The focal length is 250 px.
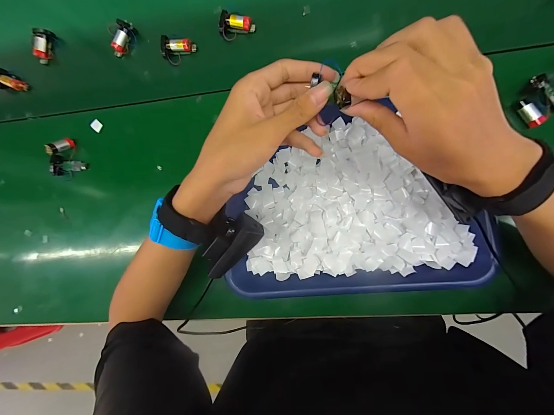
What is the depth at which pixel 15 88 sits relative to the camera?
1.408ft

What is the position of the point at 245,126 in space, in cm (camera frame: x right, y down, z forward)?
(-2.4, -6.2, 19.6)

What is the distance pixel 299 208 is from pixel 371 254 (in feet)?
0.364

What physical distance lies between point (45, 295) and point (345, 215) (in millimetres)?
492

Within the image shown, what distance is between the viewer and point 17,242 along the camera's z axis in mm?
422

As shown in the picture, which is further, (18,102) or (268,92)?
(18,102)

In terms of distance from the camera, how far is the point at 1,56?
444 mm

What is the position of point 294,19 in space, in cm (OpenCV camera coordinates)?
(2.9, -30.7, 41.5)

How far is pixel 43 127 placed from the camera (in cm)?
43.8

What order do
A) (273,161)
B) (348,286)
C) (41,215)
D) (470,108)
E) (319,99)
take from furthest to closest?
(41,215)
(273,161)
(348,286)
(319,99)
(470,108)

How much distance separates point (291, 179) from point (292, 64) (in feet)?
0.530

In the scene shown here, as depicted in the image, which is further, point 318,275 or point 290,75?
point 318,275

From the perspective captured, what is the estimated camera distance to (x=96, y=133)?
41.5 centimetres

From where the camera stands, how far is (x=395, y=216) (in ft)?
1.095

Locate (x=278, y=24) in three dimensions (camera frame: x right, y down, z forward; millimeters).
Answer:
(2, -295, 411)

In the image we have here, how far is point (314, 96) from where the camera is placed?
0.677 ft

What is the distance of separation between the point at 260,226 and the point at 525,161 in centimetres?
22.2

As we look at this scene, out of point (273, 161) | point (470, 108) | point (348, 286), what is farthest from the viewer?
point (273, 161)

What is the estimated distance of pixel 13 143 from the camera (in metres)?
0.432

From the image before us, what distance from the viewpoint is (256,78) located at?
21.4 centimetres

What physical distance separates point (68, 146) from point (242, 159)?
37.2cm

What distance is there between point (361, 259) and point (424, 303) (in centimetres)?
13.5

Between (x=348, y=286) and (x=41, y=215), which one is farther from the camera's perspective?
(x=41, y=215)
